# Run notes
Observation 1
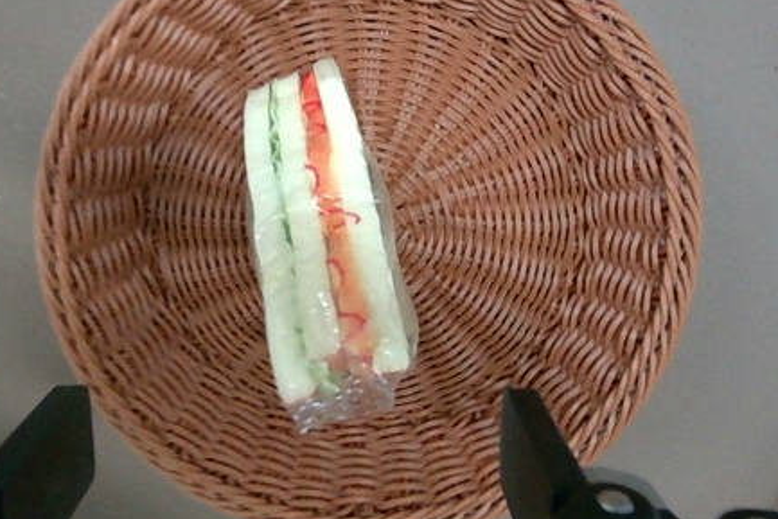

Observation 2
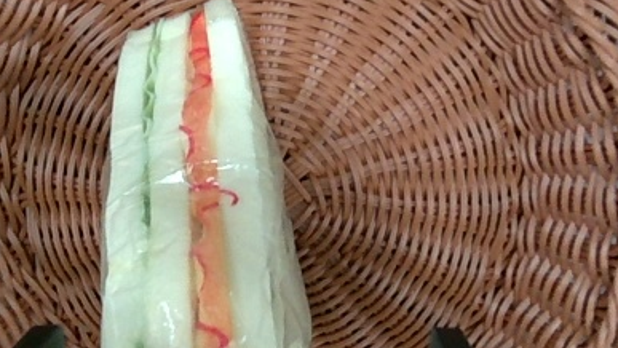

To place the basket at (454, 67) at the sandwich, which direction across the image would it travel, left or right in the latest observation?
Left.
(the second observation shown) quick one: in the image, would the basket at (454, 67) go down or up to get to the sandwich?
Down.
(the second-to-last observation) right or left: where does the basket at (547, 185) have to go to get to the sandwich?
Left.
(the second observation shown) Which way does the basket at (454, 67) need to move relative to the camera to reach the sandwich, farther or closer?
Closer.
